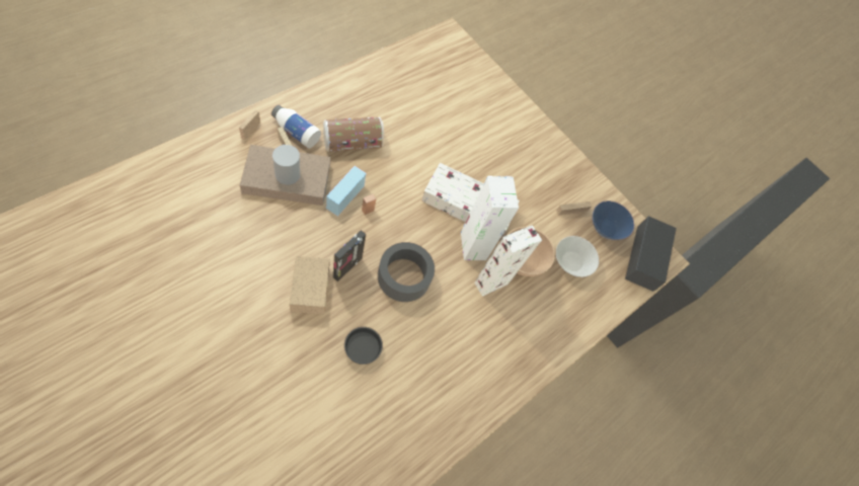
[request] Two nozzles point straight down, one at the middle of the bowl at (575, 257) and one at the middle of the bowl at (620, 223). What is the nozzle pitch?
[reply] Around 0.126 meters.
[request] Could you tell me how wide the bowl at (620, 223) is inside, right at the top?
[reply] Around 0.093 meters.
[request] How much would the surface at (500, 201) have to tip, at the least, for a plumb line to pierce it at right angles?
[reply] Around 1°.
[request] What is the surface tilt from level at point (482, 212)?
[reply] Around 90°.
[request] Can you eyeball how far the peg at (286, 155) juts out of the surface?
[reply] Around 0.065 meters.
